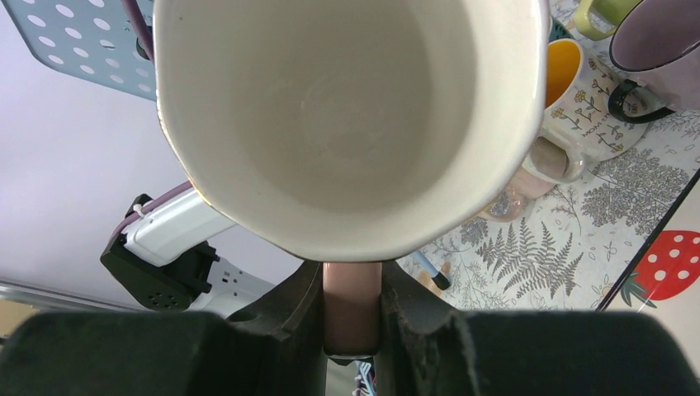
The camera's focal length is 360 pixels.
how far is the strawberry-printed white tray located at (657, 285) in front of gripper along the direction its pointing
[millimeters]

61 mm

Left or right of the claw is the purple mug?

right

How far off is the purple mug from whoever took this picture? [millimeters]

316 mm

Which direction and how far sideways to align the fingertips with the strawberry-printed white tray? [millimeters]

right: 266 mm

